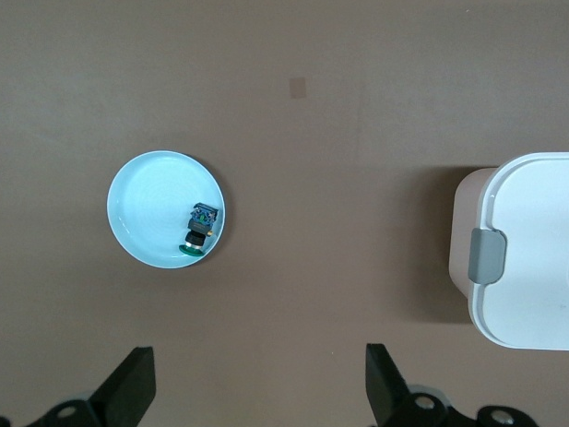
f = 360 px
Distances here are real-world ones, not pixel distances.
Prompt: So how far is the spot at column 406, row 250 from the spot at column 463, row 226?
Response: about 10.6 cm

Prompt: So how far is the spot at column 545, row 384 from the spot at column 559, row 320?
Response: about 26.6 cm

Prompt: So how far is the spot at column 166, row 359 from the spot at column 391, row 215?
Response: about 45.1 cm

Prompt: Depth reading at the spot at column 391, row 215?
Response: about 56.1 cm

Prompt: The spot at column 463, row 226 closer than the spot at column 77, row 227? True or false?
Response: true

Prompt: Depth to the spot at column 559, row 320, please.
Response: about 41.8 cm

